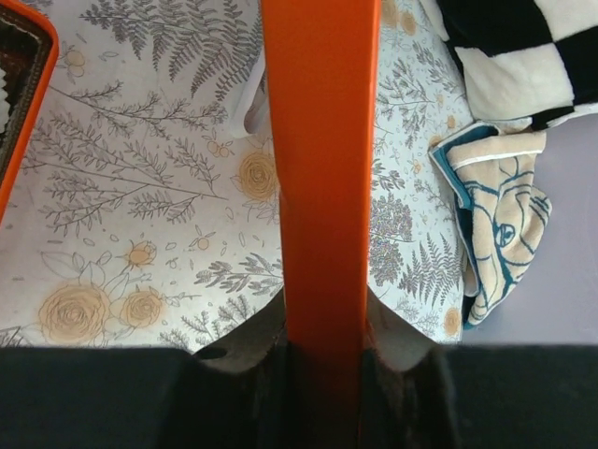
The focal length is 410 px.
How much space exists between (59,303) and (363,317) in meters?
0.247

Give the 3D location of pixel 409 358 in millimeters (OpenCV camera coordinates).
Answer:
(20, 24, 70)

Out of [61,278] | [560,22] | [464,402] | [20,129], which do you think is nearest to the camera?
[464,402]

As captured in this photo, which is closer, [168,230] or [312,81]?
[312,81]

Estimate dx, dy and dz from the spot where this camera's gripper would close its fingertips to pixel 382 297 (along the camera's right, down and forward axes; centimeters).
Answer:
(8.7, 6.5, 31.1)

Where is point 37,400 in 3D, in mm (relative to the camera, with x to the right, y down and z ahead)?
(-21, 14, 33)

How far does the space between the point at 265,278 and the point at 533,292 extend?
0.434m

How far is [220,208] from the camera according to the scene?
334mm

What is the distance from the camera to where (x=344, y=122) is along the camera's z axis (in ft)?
0.218

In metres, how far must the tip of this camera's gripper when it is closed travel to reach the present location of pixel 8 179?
0.165

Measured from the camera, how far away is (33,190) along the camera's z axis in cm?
25.7

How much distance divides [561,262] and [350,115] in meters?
0.611

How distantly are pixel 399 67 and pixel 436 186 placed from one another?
158 mm

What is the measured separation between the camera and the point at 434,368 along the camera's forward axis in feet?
0.123

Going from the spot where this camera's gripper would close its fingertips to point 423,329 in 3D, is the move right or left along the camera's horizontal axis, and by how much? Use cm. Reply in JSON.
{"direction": "right", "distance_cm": 15.1}

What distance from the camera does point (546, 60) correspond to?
0.446m

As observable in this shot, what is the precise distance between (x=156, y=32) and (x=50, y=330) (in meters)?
0.216

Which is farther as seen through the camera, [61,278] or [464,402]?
[61,278]

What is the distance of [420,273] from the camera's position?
50.4 centimetres

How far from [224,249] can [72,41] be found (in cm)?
17.4

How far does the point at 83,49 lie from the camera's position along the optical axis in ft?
0.892

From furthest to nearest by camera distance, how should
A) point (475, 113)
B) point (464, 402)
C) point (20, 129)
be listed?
point (475, 113) > point (20, 129) > point (464, 402)

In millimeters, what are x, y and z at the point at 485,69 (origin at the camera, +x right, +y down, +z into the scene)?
(237, -196, 495)

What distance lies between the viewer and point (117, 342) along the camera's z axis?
28.7cm

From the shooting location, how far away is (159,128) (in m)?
0.303

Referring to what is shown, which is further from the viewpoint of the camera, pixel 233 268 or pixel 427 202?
pixel 427 202

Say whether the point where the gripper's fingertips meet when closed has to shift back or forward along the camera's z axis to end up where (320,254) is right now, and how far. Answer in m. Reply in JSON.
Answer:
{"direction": "back", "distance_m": 0.071}
